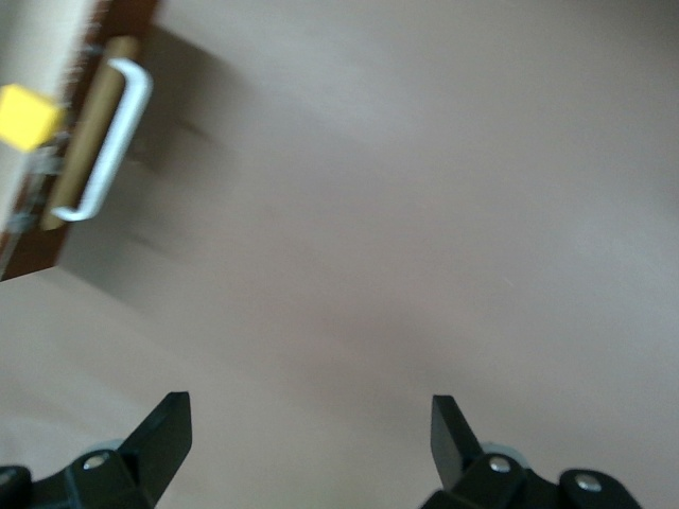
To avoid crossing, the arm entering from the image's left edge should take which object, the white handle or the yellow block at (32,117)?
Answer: The yellow block.
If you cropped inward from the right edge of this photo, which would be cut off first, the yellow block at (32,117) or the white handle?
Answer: The white handle.
